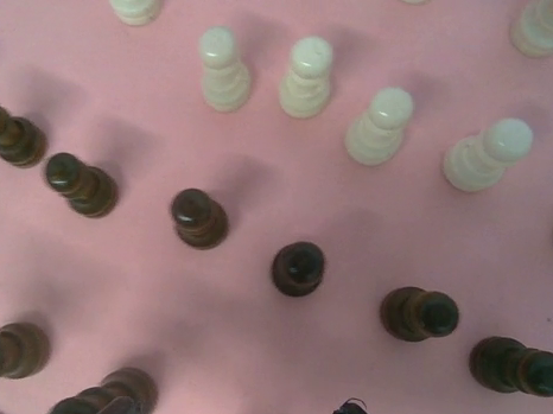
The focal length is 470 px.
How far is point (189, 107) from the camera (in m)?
0.15
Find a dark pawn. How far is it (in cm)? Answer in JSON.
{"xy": [507, 367], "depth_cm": 12.1}
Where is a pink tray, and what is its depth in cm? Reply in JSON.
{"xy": [240, 355], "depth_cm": 14.0}
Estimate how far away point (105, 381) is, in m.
0.13
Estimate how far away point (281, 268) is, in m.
0.12
